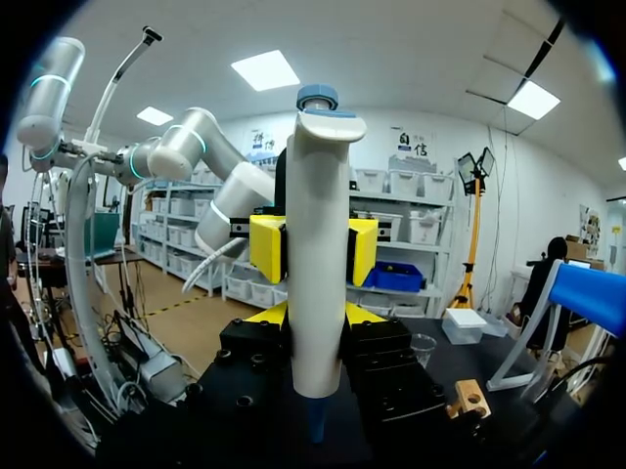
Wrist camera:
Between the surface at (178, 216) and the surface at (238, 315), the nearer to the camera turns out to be the surface at (238, 315).
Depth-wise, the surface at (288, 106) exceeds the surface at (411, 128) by 0.39 metres.
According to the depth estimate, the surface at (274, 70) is 1.69 metres from the camera.
